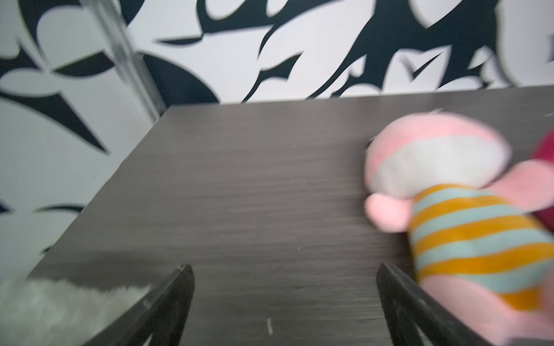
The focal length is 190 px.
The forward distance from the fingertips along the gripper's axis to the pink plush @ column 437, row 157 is 0.077 m.
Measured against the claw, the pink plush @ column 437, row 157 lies right.
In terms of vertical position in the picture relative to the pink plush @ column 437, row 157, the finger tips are further down.
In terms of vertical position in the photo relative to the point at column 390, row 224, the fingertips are further down.
